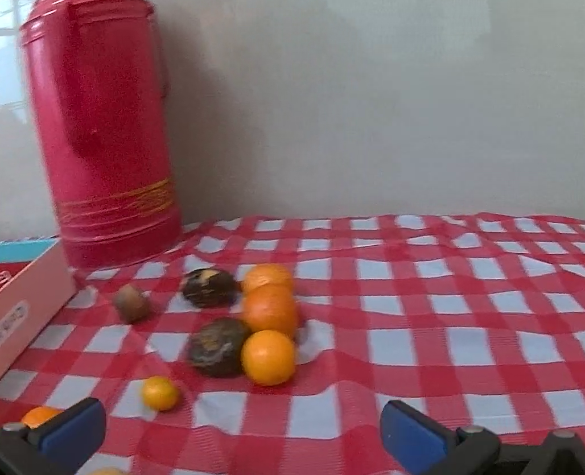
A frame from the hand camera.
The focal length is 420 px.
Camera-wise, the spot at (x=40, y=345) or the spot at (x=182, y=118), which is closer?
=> the spot at (x=40, y=345)
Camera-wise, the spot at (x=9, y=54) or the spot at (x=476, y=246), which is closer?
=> the spot at (x=476, y=246)
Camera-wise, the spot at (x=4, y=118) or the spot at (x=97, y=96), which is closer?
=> the spot at (x=97, y=96)
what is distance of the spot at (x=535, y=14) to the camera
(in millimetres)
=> ~426 millimetres
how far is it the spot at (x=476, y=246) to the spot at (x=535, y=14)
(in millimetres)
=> ~329 millimetres
